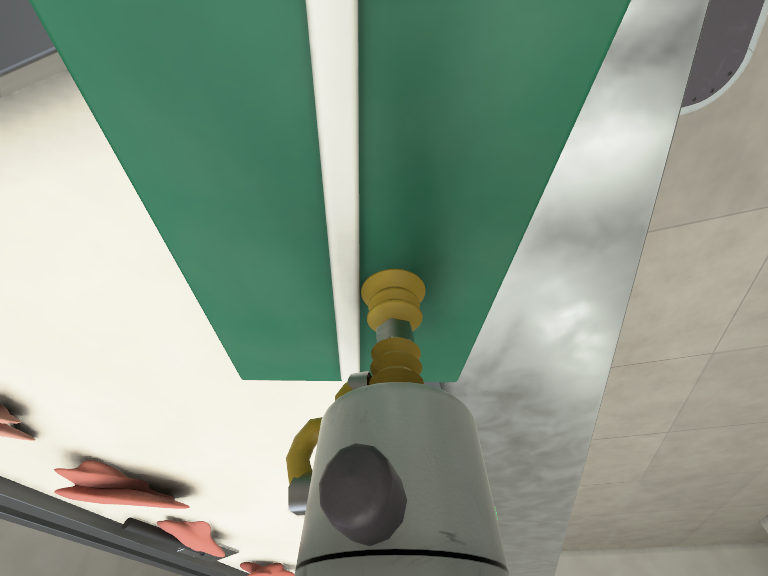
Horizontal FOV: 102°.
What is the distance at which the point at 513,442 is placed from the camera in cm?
52.9

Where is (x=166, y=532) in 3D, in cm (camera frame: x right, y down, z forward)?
(-52.4, 58.9, 75.1)

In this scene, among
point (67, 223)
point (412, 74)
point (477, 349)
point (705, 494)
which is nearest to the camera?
point (412, 74)

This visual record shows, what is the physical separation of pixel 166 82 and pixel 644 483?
405.2cm

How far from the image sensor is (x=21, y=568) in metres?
3.414

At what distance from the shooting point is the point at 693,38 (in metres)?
0.195

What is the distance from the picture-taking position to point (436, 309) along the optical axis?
0.424 feet

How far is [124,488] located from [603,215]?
80.0 cm

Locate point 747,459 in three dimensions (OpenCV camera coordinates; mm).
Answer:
(2880, 1359, 2470)

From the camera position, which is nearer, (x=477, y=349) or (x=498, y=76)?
(x=498, y=76)

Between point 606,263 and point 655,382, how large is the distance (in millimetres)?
2187

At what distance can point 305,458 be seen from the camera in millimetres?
81

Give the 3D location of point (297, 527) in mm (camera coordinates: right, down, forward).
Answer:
(-202, 560, 729)

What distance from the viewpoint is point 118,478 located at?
522 millimetres

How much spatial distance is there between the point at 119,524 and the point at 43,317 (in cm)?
73.3

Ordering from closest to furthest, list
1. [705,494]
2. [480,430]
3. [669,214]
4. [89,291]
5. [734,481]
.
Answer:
1. [89,291]
2. [480,430]
3. [669,214]
4. [734,481]
5. [705,494]

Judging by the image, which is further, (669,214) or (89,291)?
(669,214)

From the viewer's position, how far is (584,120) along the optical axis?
225 millimetres

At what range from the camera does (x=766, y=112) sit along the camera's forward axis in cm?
98.1

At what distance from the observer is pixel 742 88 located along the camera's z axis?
0.943m

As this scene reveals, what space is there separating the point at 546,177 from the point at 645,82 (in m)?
0.208

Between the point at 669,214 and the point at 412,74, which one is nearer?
the point at 412,74

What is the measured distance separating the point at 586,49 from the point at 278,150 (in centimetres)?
7.5
